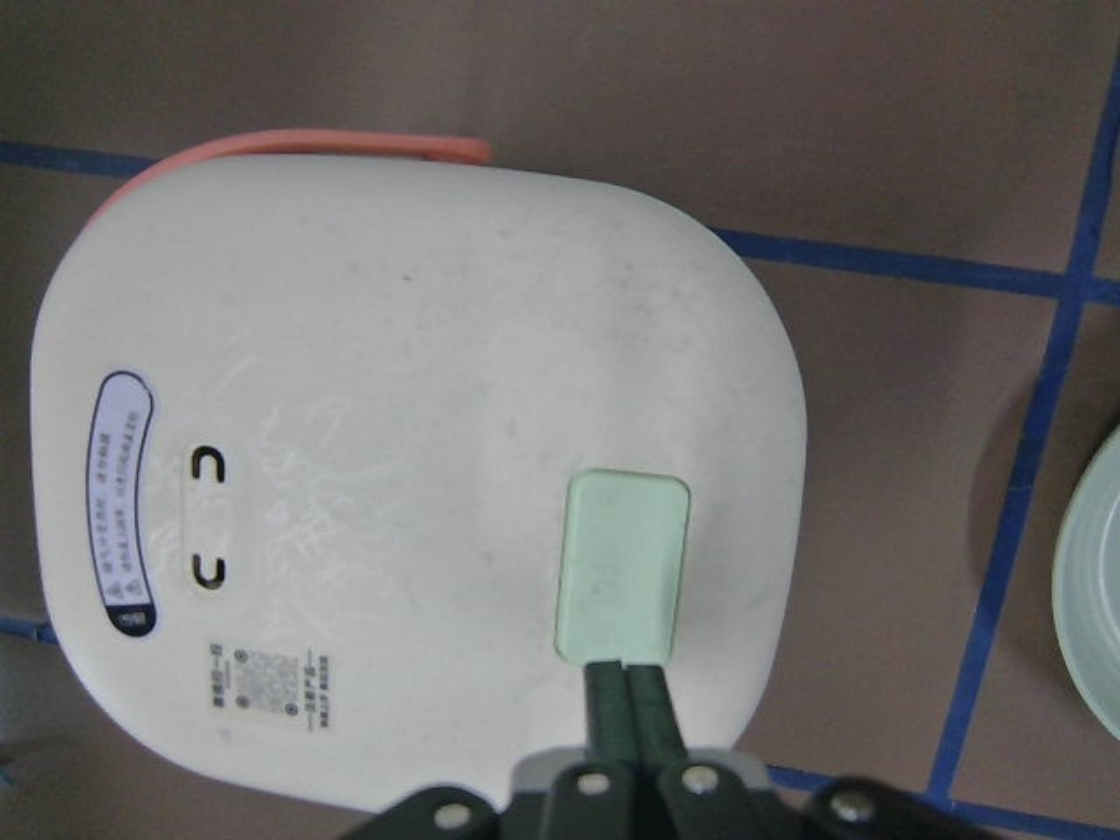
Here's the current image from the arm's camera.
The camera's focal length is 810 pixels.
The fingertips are 20.1 centimeters off the table.
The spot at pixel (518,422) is 18.3 centimeters above the table.
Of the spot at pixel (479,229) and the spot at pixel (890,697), the spot at pixel (890,697) is lower.
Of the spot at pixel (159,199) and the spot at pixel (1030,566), the spot at pixel (1030,566) is lower.
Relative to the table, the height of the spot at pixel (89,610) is 18.3 centimeters.
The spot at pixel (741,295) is 17.1 centimeters above the table.
